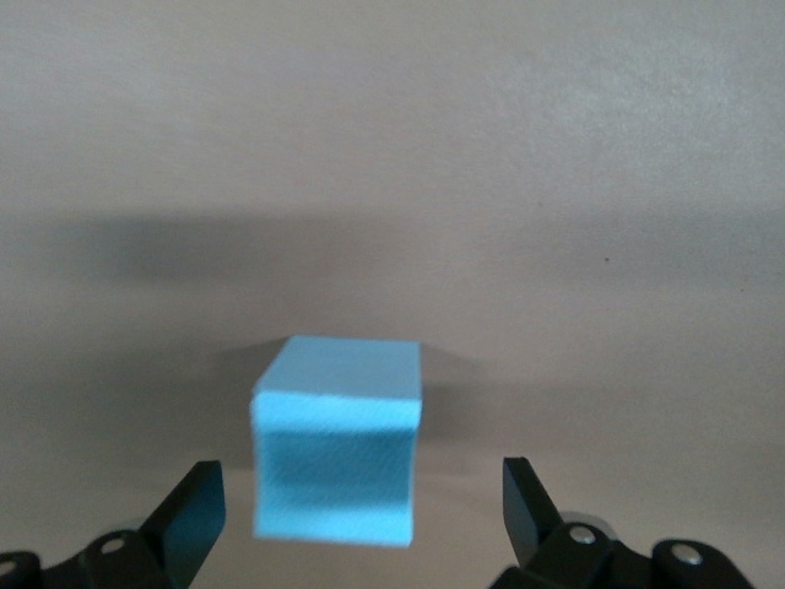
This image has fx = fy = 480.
tool tip to the blue block seen at (337, 444), in tool frame
left: 0.8cm, then up: 1.3cm, then back: 0.8cm
